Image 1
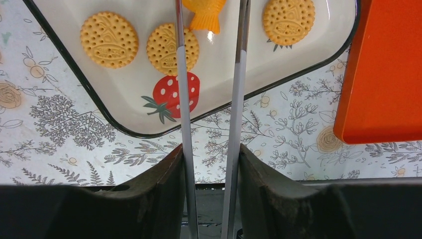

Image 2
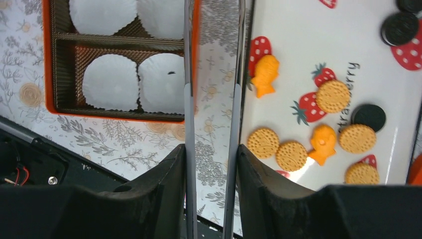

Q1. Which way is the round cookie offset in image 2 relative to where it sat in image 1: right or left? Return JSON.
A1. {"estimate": "right"}

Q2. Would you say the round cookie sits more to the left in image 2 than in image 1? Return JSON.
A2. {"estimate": "no"}

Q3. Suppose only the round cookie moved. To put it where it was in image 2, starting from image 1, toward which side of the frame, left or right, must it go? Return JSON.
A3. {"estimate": "right"}

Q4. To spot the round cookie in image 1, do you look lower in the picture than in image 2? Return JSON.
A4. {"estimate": "no"}

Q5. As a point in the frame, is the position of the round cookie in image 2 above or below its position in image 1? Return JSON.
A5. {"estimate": "below"}

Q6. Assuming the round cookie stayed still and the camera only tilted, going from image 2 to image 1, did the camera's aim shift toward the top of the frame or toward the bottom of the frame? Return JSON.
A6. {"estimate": "toward the bottom of the frame"}

